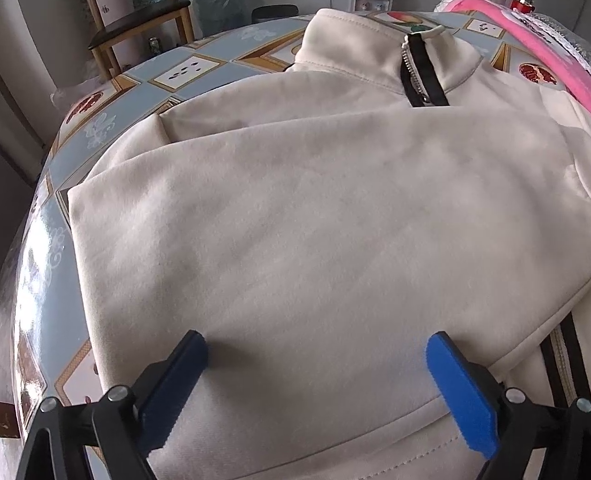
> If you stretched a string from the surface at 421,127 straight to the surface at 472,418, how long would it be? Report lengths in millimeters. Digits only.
153
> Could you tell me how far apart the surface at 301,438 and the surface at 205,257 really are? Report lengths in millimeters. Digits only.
86
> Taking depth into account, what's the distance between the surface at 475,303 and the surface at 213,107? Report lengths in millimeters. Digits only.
191
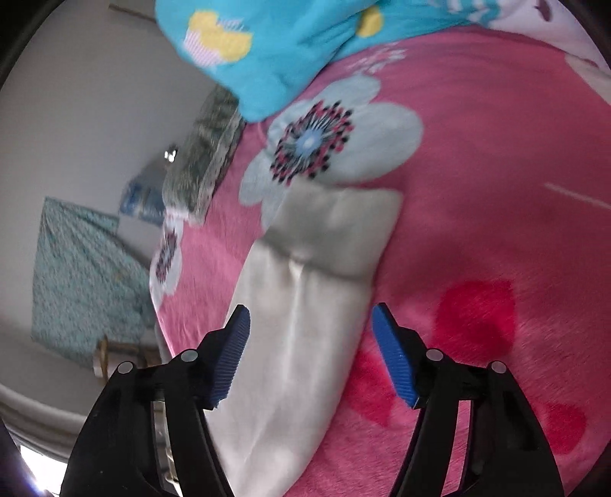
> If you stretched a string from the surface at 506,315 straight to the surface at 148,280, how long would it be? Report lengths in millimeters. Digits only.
1972
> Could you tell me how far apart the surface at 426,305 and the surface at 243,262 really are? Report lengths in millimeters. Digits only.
189
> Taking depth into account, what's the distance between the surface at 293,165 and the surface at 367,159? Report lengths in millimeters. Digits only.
99
